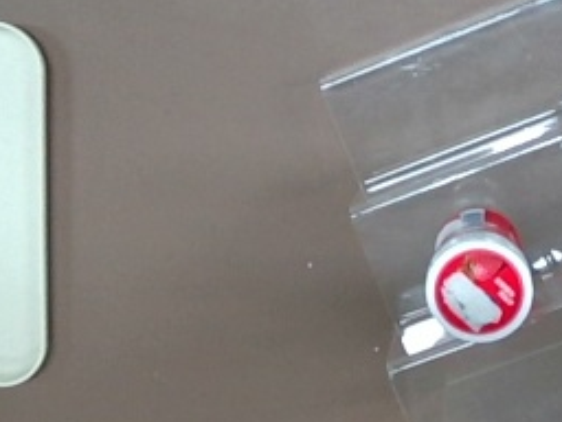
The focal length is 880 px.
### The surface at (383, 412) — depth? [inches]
~24.4 in.

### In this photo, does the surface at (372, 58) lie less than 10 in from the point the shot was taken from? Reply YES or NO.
NO.

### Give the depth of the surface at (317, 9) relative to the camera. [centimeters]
~57.3 cm.

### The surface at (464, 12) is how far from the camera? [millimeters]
~548 mm.

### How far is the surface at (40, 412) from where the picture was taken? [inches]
~26.9 in.

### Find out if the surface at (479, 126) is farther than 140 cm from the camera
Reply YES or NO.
NO.

